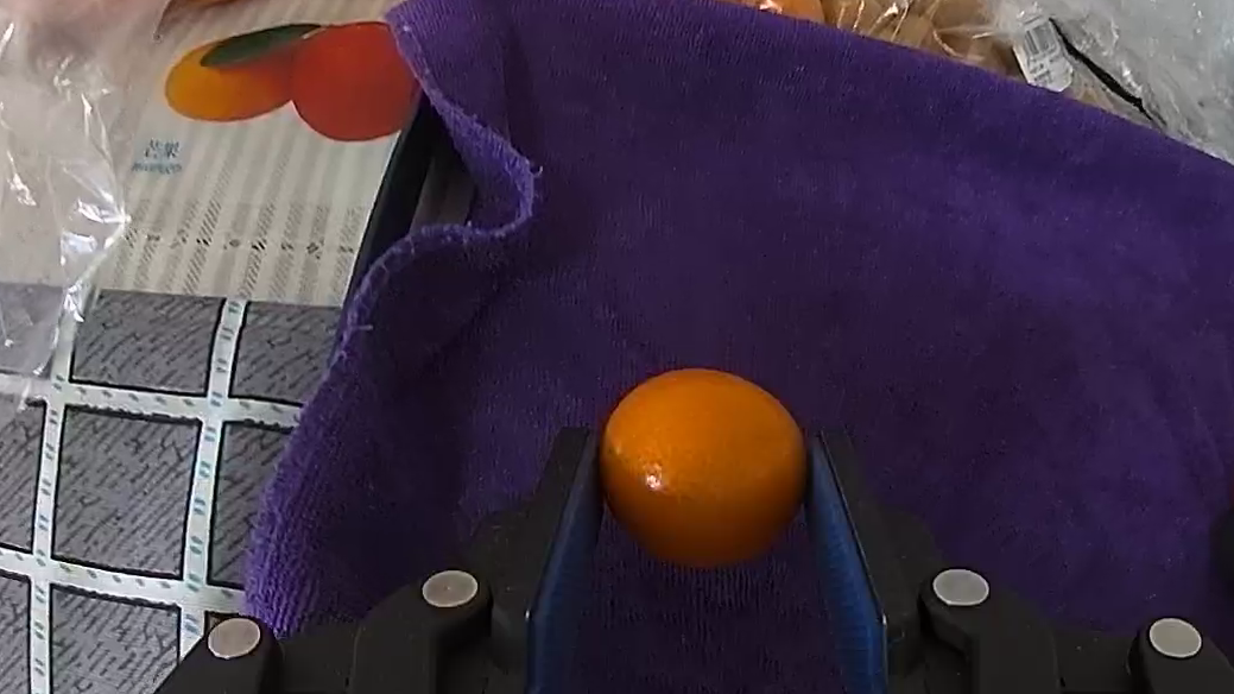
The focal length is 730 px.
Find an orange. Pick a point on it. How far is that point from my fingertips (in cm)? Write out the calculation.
Where the fingertips would meet: at (701, 455), depth ≈ 13.1 cm
Orange: at (703, 460), depth ≈ 10.4 cm
Forward = object depth - fingertip depth = 10.4 - 13.1 = -2.7 cm
Right of the fingertips ≈ 0.0 cm
Down from the fingertips ≈ -0.6 cm
Distance = √(forward² + right² + down²) = √((-2.7)² + 0.0² + (-0.6)²) = 2.8 cm
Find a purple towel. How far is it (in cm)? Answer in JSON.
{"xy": [1054, 321], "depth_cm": 20.4}
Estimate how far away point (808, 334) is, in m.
0.177
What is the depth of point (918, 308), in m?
0.191
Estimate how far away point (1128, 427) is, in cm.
18.8
